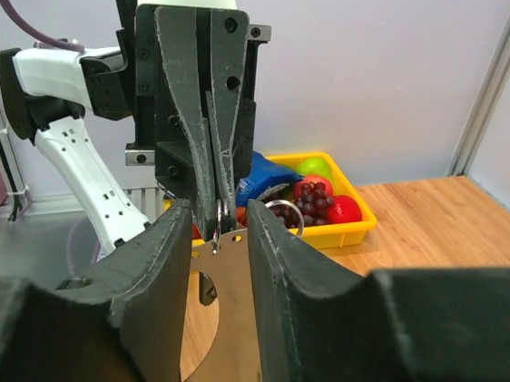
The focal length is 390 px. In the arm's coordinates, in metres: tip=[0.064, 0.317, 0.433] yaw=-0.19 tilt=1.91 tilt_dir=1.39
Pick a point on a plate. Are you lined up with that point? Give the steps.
Plate: at (237, 309)
Where the gripper would land if lowered straight down: (207, 247)
Gap right in the image ≈ 0.013 m
Gap up in the image ≈ -0.011 m
Image right, in the arm's axes = (cos(yaw), sin(yaw)) = (cos(-0.19), sin(-0.19)) = (0.982, -0.189)
Image up, in the arm's axes = (-sin(yaw), cos(yaw)) = (0.189, 0.982)
Move = gap right × image right + gap up × image up = 0.013 × (0.982, -0.189) + (-0.011) × (0.189, 0.982) = (0.011, -0.013) m
Goal = tip + move = (0.064, 0.317) + (0.011, -0.013) = (0.075, 0.304) m
Distance to move = √(0.011² + (-0.013)²) = 0.017 m
Lined up (within 0.02 m)? 0.017 < 0.02, so yes
